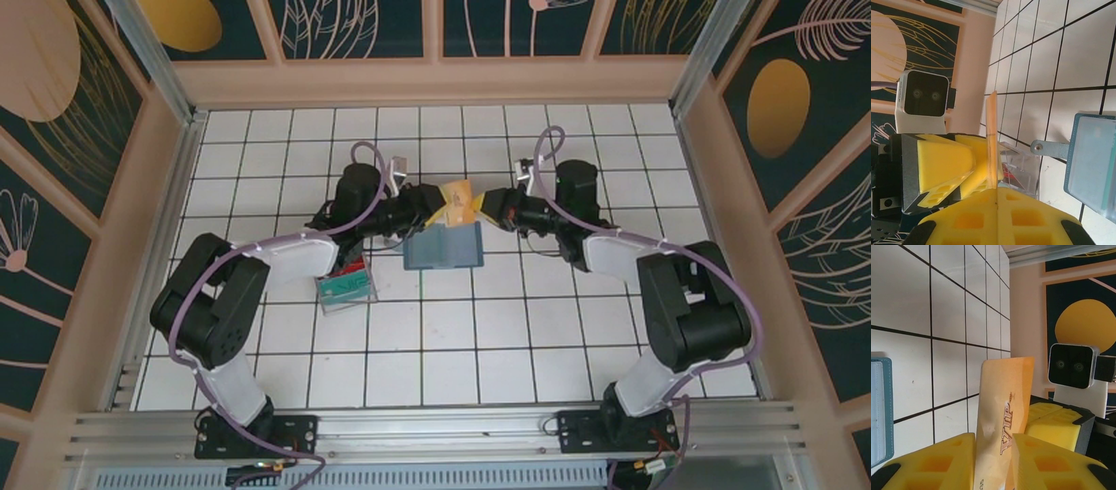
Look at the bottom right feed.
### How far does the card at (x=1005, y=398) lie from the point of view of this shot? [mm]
About 95 mm.

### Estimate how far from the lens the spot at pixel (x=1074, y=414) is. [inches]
6.2 in.

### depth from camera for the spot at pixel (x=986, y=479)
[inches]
3.7 in or so.

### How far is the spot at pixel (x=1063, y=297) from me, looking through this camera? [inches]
It's about 25.4 in away.

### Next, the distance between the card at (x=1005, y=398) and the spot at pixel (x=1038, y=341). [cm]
Straight line: 59.8 cm.

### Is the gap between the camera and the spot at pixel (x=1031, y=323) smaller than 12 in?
no

